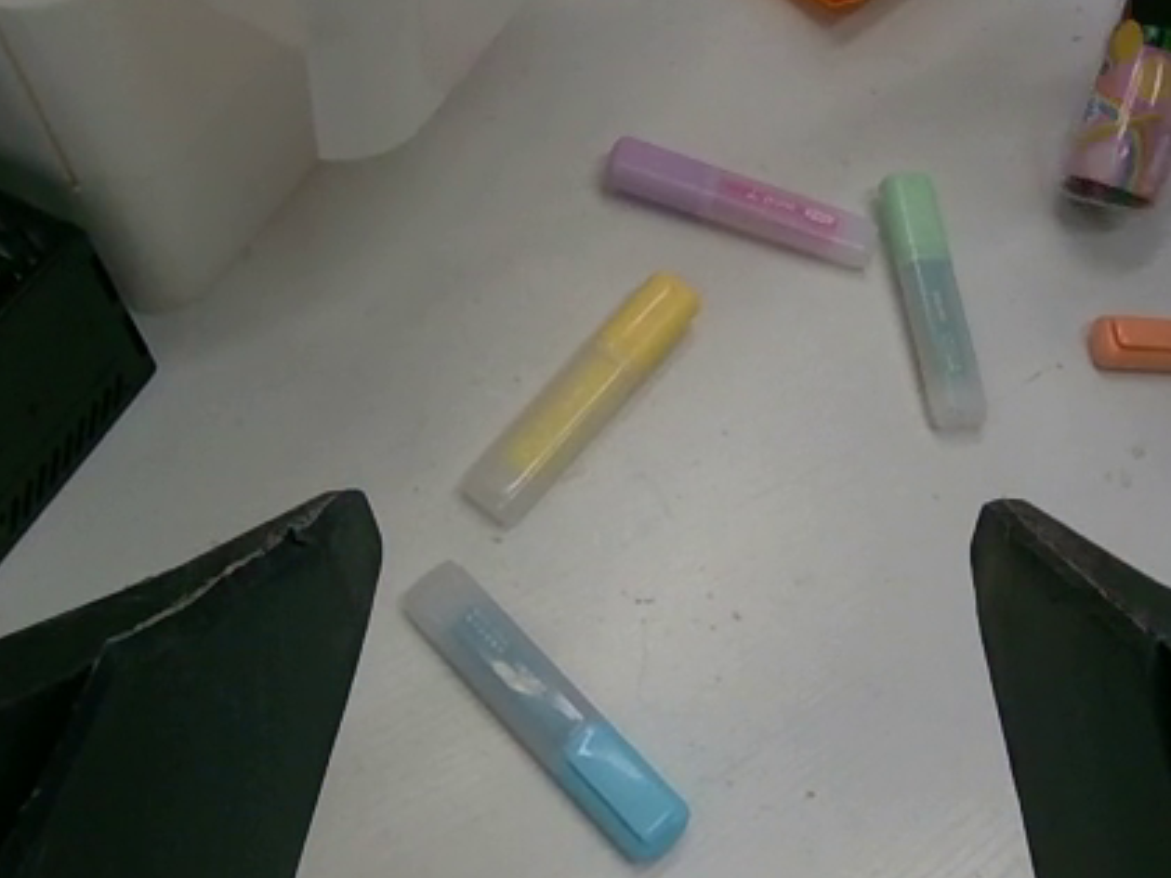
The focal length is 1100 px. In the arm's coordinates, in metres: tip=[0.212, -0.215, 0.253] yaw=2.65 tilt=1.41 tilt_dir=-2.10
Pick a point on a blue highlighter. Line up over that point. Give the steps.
Blue highlighter: at (609, 779)
Where the gripper would land: (533, 806)
Error right in the image: about 0.022 m
Error up in the image: about 0.007 m
Image right, in the arm's axes = (cos(yaw), sin(yaw)) = (cos(2.65), sin(2.65)) = (-0.882, 0.472)
Image up, in the arm's axes = (-sin(yaw), cos(yaw)) = (-0.472, -0.882)
Move = error right * image right + error up * image up = 0.022 * (-0.882, 0.472) + 0.007 * (-0.472, -0.882) = (-0.023, 0.004) m
New position = tip + move = (0.212, -0.215) + (-0.023, 0.004) = (0.189, -0.211) m
Length of the move = sqrt((-0.023)^2 + 0.004^2) = 0.023 m
Lined up already (within 0.02 m)? 0.023 >= 0.02, so no
